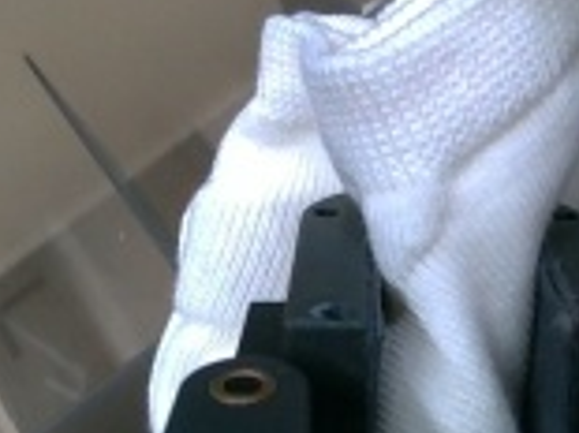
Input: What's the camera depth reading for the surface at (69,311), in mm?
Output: 202 millimetres
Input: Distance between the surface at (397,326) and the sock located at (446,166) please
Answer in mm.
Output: 18 millimetres
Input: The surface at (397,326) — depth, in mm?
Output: 85 millimetres
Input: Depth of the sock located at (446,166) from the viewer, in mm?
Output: 85 millimetres
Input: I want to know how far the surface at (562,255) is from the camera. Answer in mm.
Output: 84 millimetres
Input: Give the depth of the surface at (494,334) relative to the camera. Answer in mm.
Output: 84 millimetres
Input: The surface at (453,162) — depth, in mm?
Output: 85 millimetres
